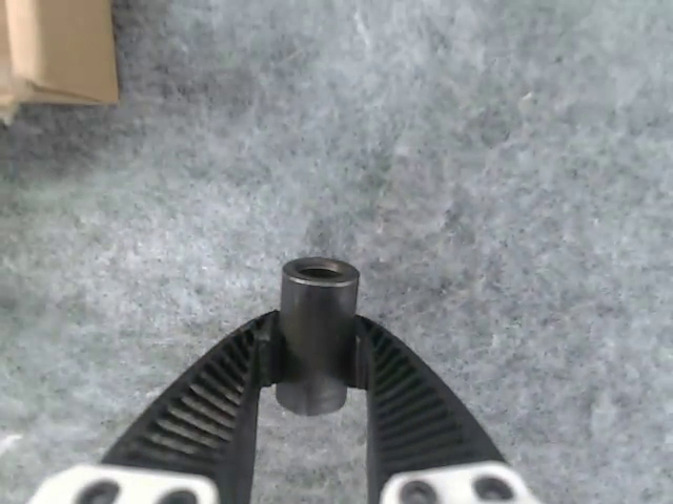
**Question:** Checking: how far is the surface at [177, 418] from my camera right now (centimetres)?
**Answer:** 8.9 centimetres

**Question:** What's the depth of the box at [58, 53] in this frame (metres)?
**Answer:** 0.102 metres

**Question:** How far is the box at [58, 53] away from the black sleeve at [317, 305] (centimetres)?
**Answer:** 7.8 centimetres

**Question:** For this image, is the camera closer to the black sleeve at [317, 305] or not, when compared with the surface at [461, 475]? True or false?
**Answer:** False

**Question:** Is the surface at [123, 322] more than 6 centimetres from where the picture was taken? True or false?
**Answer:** True

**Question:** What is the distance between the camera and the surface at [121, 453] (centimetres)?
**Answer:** 8.0 centimetres

